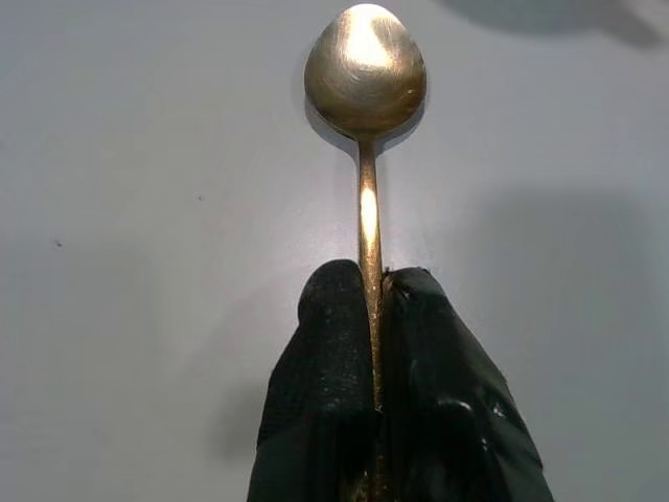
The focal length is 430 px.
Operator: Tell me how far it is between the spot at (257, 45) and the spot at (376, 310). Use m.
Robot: 0.099
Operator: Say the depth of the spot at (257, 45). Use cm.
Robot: 14.0
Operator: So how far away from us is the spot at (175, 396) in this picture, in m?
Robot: 0.110
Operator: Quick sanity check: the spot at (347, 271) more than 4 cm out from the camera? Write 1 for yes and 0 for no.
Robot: 1
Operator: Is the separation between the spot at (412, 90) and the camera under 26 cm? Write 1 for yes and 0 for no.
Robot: 1
